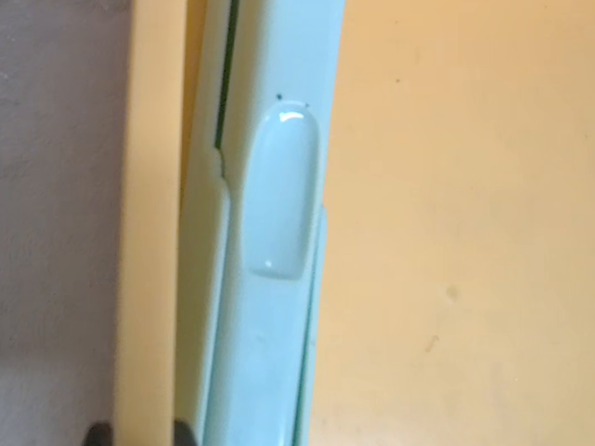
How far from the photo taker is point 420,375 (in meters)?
0.181

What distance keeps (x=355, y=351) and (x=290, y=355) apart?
1.80 inches

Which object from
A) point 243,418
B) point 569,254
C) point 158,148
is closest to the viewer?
point 158,148

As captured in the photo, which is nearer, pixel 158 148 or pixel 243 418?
pixel 158 148

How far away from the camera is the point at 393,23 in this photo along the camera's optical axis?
173mm

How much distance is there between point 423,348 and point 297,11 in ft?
0.329

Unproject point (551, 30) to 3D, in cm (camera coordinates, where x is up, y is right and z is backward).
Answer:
(5.8, 7.6, -19.5)

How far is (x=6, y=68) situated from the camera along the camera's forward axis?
12.9 centimetres

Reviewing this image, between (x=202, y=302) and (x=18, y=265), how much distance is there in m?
0.051

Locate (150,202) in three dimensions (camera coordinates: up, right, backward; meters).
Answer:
(0.003, -0.021, -0.078)

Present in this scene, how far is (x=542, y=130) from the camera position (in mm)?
196

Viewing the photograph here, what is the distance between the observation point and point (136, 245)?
78mm

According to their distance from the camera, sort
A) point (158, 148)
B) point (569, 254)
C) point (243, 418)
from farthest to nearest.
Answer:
point (569, 254) > point (243, 418) > point (158, 148)

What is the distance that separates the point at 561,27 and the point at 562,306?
0.080 meters

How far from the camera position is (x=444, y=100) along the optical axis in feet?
0.594

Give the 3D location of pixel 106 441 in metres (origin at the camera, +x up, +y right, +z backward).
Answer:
(-0.031, -0.030, -0.088)

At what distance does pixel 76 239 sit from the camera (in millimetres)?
140

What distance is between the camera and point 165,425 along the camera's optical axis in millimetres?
80

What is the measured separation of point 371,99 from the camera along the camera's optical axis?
0.170 m

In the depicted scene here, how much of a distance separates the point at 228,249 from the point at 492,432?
10.9 cm
